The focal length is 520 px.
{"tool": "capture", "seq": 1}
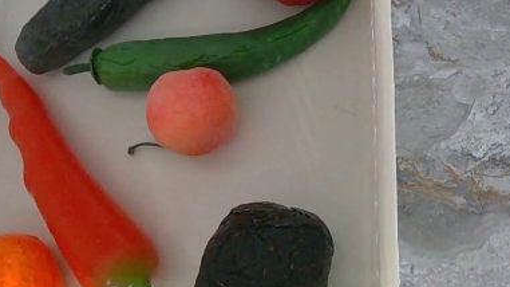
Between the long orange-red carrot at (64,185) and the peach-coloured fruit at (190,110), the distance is 3 inches.
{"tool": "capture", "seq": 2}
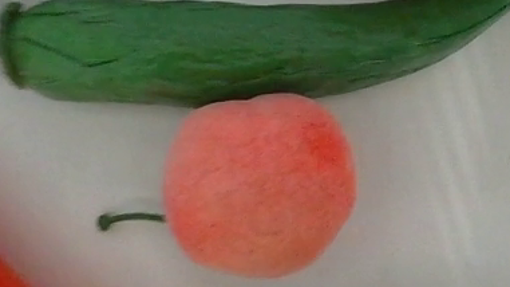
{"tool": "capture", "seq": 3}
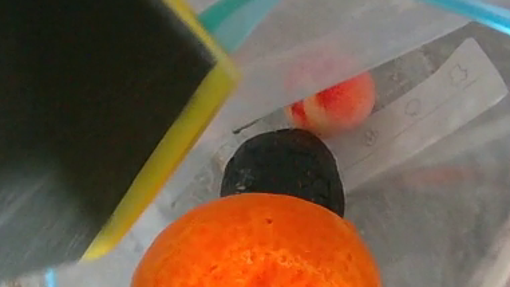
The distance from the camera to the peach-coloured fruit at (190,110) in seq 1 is 10 inches.
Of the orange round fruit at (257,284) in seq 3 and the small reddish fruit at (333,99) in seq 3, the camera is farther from the small reddish fruit.
